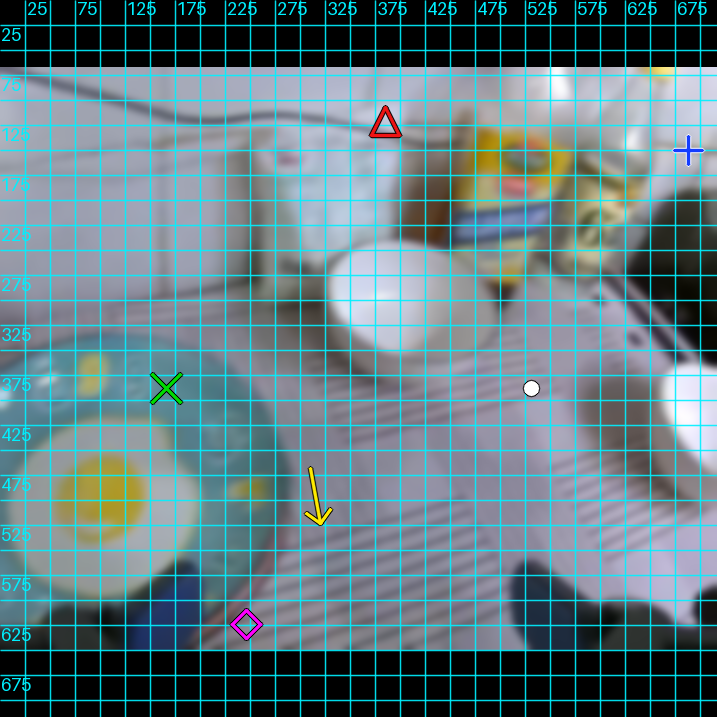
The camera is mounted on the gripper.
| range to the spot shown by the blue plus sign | 574 mm |
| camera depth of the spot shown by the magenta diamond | 309 mm |
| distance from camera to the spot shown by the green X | 357 mm |
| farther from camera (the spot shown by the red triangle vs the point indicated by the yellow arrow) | The spot shown by the red triangle |
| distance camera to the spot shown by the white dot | 474 mm |
